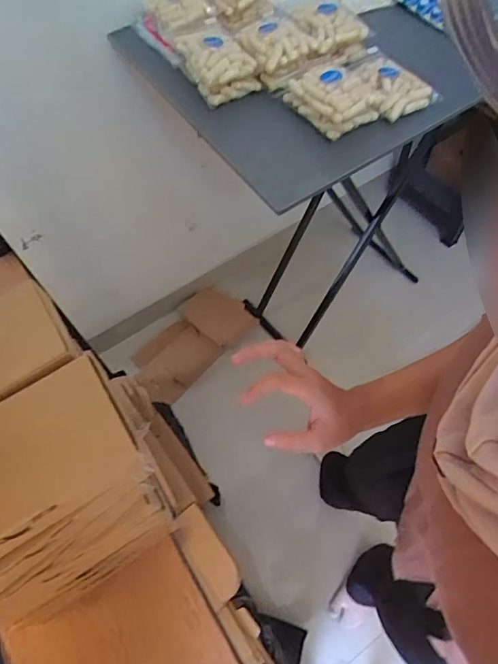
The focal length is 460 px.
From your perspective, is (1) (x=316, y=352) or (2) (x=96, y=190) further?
(1) (x=316, y=352)

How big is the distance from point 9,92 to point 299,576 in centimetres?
229.1

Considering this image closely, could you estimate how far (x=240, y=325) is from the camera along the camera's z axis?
5.148 feet

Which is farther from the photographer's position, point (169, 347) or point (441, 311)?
point (441, 311)

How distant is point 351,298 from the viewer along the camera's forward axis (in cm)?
158.1

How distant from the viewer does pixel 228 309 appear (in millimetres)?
1594

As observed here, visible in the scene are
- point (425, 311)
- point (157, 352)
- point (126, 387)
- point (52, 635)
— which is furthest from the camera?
point (425, 311)

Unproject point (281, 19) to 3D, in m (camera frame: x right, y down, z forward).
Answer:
(0.048, -0.468, 0.689)

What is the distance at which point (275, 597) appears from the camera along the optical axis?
2270 mm

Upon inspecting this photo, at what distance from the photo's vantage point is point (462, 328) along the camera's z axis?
1.71 metres

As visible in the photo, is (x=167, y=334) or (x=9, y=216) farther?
(x=167, y=334)

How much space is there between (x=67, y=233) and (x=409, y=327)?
1204mm

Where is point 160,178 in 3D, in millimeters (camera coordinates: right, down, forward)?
(-223, -388, 1163)

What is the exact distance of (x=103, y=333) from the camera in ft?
4.94

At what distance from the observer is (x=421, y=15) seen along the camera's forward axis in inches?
30.62

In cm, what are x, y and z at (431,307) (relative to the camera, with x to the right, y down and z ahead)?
(67.3, -9.1, 169.6)

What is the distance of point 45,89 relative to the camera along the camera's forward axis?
0.81 metres

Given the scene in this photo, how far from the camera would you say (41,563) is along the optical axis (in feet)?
1.23

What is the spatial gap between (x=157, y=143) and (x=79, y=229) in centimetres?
28.4

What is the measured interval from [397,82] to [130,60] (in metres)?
0.50

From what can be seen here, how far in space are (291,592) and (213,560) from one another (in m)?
1.44

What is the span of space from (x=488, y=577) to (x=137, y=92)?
3.314 feet

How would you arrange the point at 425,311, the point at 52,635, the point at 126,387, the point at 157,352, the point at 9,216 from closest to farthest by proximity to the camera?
the point at 52,635
the point at 9,216
the point at 126,387
the point at 157,352
the point at 425,311
